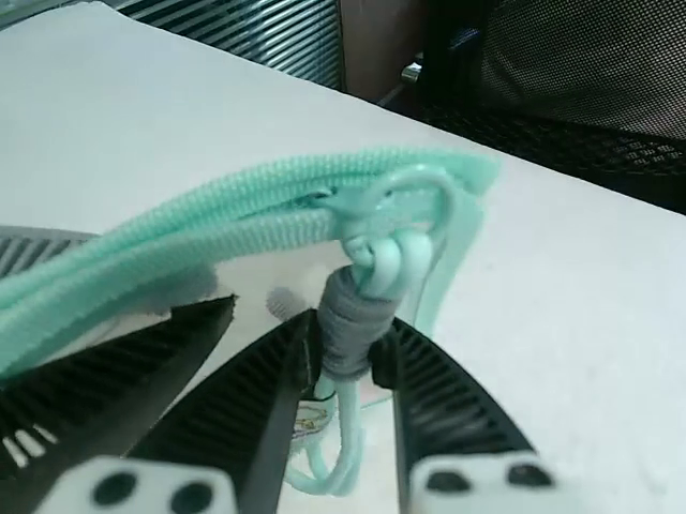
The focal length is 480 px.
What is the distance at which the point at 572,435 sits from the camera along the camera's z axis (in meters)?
0.272

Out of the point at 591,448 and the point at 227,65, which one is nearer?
the point at 591,448

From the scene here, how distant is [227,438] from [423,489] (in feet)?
0.126

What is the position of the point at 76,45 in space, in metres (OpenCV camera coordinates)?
(-0.331, -0.253, 0.577)

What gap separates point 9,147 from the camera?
457 mm

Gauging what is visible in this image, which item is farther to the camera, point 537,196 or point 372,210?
point 537,196

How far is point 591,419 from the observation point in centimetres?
27.9

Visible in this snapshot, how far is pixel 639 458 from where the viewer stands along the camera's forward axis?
264 millimetres

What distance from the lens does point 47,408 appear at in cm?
10.2

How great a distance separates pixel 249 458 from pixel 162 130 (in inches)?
17.95

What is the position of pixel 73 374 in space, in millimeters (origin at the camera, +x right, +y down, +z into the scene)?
(-65, 27, 111)

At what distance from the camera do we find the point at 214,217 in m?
0.108

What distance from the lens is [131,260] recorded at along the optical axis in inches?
4.22

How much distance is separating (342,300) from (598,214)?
13.81 inches

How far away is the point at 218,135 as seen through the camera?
47.2cm

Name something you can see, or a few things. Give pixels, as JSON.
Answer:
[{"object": "mint slider ring", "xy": [414, 198]}]

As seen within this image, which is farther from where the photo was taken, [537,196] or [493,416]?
[537,196]

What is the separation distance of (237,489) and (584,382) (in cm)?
27.1
